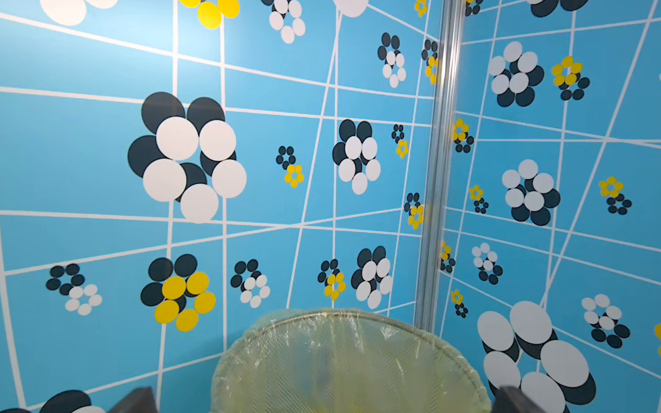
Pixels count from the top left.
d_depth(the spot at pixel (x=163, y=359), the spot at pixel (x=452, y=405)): 13.7cm
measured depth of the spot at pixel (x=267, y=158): 56.5cm
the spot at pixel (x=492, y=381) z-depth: 78.0cm
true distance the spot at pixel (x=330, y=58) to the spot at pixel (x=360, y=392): 49.5cm
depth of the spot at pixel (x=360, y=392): 46.4cm
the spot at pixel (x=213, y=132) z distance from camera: 50.3cm
